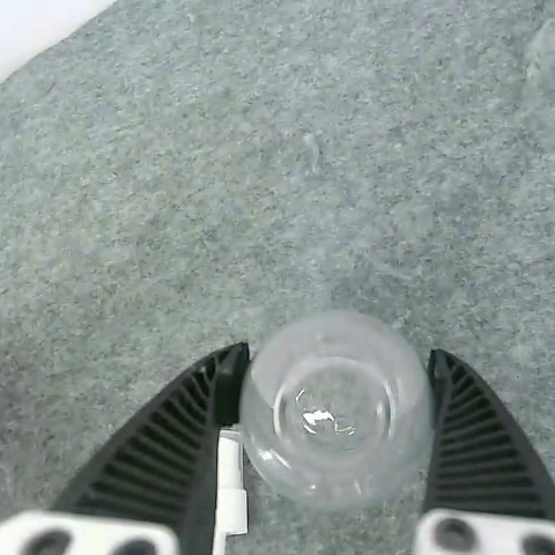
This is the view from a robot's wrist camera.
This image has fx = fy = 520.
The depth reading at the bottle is 120 mm.
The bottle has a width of 44 mm.
